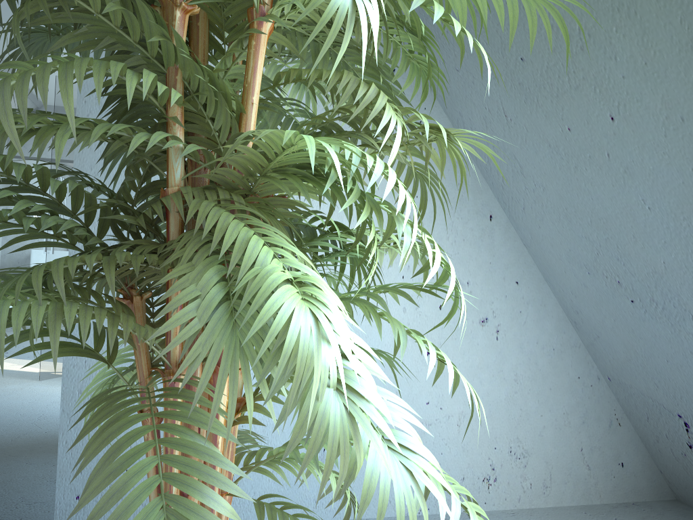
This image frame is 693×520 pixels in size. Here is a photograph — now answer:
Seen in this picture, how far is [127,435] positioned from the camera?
0.65 metres

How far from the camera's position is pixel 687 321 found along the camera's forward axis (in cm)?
166

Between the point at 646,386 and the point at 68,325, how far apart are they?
1968 millimetres

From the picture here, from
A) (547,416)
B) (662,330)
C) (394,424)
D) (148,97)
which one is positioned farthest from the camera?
(547,416)

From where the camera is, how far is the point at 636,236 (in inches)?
64.1

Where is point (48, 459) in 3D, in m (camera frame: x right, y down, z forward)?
(-0.89, 0.60, 1.80)

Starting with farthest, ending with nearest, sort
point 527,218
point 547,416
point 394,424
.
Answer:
point 547,416
point 527,218
point 394,424

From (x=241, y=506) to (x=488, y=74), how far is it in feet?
5.35

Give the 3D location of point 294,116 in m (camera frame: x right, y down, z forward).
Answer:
(-0.09, -0.26, 1.07)

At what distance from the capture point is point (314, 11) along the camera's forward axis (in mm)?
889

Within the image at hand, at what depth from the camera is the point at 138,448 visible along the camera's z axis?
643 mm

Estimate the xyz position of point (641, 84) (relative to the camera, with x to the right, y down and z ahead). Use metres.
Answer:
(0.65, -0.38, 1.32)

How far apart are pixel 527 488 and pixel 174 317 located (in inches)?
76.7

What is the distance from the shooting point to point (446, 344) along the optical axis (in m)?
2.11

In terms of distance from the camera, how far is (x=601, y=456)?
89.1 inches

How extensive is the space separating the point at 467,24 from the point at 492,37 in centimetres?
10

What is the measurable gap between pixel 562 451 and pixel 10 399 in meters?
1.87

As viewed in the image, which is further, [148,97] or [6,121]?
[148,97]

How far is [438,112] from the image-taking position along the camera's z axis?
210 cm

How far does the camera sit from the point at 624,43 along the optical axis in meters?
1.29

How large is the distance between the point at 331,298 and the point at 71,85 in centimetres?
37

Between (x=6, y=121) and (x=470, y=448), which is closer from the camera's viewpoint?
(x=6, y=121)
